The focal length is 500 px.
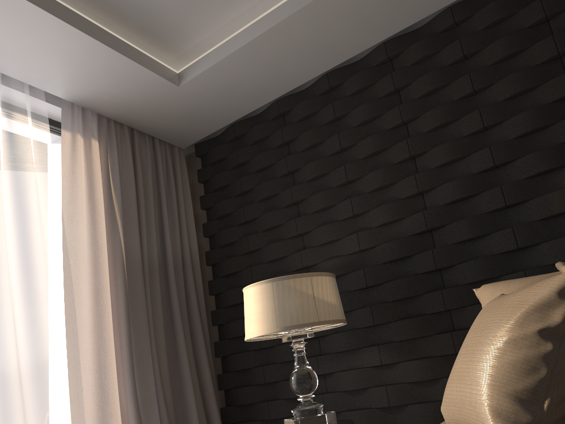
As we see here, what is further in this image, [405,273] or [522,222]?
[405,273]

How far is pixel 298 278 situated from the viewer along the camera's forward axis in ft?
6.98

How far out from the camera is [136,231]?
3.09 meters

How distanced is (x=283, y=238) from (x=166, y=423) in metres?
1.20

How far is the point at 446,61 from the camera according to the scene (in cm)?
249

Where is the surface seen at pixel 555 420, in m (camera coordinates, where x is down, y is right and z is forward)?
(0.44, 0.58, 1.01)

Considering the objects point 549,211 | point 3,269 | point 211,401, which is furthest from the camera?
point 211,401

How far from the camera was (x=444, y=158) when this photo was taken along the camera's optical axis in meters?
2.40

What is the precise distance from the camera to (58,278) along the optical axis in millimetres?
2670

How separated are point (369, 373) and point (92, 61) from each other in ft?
6.97

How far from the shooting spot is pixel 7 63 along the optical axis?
259cm

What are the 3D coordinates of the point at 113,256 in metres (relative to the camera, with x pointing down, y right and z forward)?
(0.25, -0.94, 2.90)

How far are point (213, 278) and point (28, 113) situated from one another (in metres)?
1.45

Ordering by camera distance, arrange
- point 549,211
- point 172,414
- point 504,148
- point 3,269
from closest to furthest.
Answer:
point 549,211, point 504,148, point 3,269, point 172,414

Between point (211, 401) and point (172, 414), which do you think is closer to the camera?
point (172, 414)

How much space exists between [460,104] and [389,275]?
938 millimetres

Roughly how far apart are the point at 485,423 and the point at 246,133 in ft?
8.59

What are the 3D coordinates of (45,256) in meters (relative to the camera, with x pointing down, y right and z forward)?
(0.22, -1.17, 2.63)

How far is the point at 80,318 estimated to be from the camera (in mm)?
2661

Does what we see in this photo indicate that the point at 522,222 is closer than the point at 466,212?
Yes

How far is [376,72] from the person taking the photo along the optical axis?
276 cm

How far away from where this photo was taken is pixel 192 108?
3209mm

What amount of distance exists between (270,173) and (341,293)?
3.03 feet
